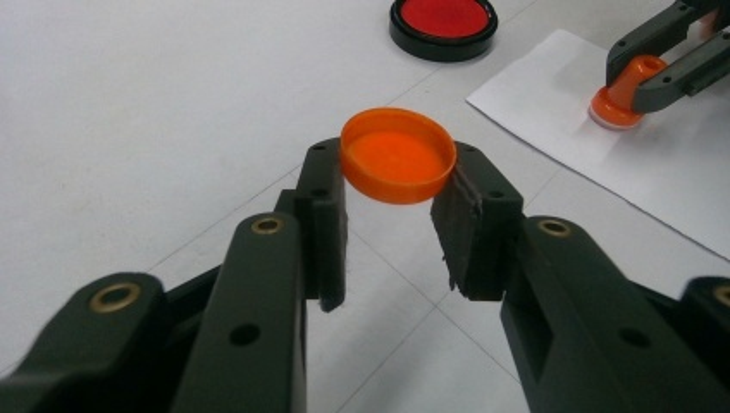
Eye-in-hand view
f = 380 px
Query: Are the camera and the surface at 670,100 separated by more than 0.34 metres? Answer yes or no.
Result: No.
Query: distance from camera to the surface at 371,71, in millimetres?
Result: Around 225 millimetres.
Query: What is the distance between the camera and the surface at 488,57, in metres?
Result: I'd estimate 0.234 metres.
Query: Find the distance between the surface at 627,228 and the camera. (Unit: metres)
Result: About 0.168 metres.
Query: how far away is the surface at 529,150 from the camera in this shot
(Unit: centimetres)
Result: Its depth is about 19.3 centimetres.
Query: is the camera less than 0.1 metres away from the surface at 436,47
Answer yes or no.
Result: No.
